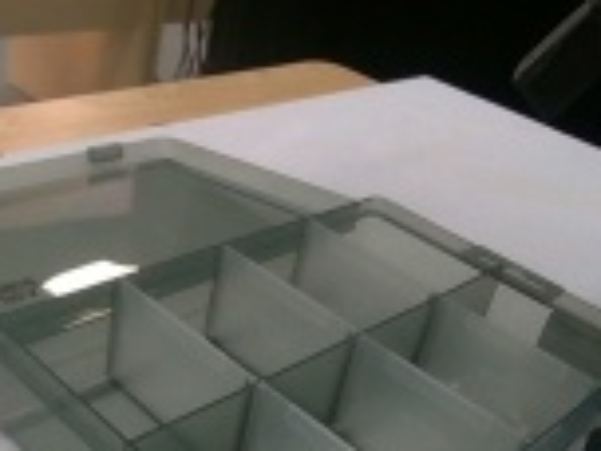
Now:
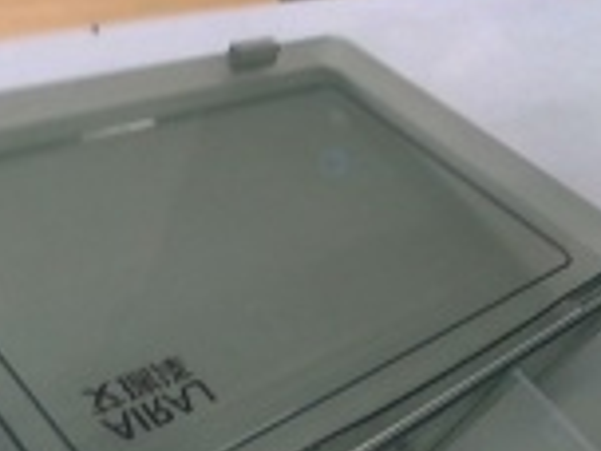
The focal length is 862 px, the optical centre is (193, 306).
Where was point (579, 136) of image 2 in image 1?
[363, 177]
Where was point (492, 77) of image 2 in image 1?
[297, 152]
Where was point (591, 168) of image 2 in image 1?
[371, 193]
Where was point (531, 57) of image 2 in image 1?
[331, 139]
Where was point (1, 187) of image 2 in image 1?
out of view
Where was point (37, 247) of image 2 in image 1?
out of view
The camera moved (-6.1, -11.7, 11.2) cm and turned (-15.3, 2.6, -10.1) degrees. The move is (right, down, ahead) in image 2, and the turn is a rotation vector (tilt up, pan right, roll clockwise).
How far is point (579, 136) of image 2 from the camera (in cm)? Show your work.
Match in image 1: (363, 177)
Lens distortion: small
Corrected for the turn = (363, 177) rotated by (15.3, -2.6, 10.1) degrees = (376, -39)
Disparity in x = 376 − 579 = -203 px
Pixels from centre = 376 − 193 = 183 px
Depth = (focal length × move right − pixels from centre × move ahead) / disparity = (862 × (-6.1) − 183 × 11.2) / (-203) = (-5258.2 − 2049.6) / (-203) = -7307.8 / (-203) = 36.0 cm
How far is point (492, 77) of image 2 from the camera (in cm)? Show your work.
Match in image 1: (297, 152)
Lens distortion: small
Corrected for the turn = (297, 152) rotated by (15.3, -2.6, 10.1) degrees = (314, -81)
Disparity in x = 314 − 492 = -178 px
Pixels from centre = 314 − 193 = 121 px
Depth = (focal length × move right − pixels from centre × move ahead) / disparity = (862 × (-6.1) − 121 × 11.2) / (-178) = (-5258.2 − 1355.2) / (-178) = -6613.4 / (-178) = 37.2 cm
